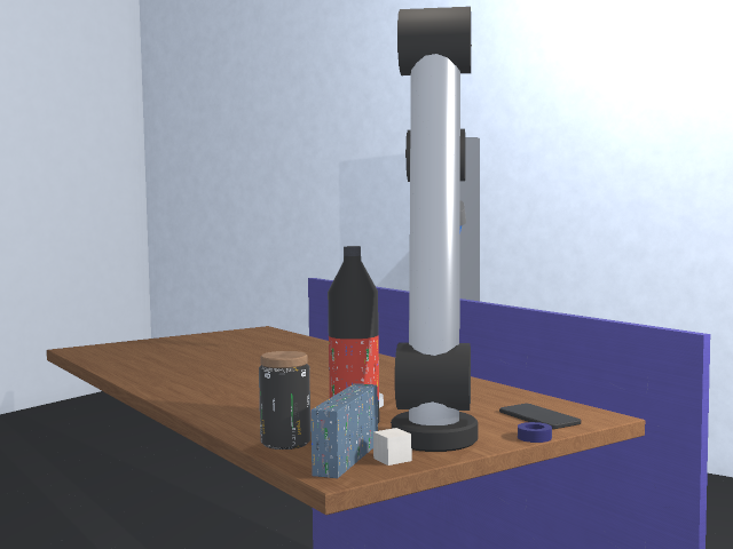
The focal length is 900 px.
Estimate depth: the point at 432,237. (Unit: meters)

Measured from the camera, the point at 432,237 is 1.43 m away.

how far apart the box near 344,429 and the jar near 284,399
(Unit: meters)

The distance of the box near 344,429 from the jar near 284,399 is about 0.15 m.

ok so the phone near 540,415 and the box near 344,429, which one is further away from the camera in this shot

Comparing how far the phone near 540,415 and the box near 344,429 are from the camera, the farther is the phone.

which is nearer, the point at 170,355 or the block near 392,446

Out of the point at 170,355 and the block near 392,446, closest to the camera is the block near 392,446.

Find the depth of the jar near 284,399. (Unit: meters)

Seen from the camera, the jar near 284,399 lies at a depth of 1.41 m.

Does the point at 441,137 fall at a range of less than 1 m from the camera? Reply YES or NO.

NO

